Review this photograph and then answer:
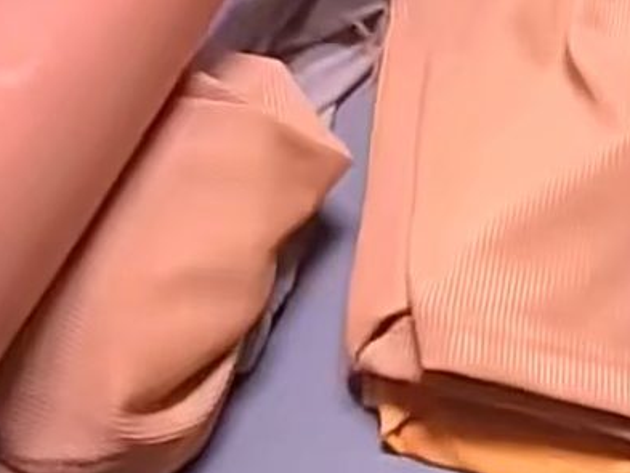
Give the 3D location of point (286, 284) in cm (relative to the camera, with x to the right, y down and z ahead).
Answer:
(-0.8, 1.5, 36.4)

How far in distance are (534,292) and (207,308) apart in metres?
0.10

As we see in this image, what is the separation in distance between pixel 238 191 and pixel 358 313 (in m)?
0.05

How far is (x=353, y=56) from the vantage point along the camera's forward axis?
0.41 m

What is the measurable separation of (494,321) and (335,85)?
0.14 metres

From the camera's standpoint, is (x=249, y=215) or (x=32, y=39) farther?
(x=249, y=215)

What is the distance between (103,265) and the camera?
0.32m

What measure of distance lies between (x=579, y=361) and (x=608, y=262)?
0.03m

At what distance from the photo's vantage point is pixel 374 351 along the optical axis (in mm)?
325

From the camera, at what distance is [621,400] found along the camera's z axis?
11.81 inches

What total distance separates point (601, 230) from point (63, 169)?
14.9 cm

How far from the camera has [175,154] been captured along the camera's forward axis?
329mm

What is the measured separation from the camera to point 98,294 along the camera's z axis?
31.7cm

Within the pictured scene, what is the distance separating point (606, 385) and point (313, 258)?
0.381 feet

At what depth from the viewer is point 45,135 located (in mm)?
287

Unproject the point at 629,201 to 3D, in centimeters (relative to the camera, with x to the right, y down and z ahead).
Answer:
(9.1, -1.0, 30.2)

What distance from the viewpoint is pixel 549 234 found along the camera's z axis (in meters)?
0.30

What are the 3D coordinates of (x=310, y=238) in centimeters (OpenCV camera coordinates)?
(-0.1, 0.0, 37.5)

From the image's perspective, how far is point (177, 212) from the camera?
32.6 centimetres
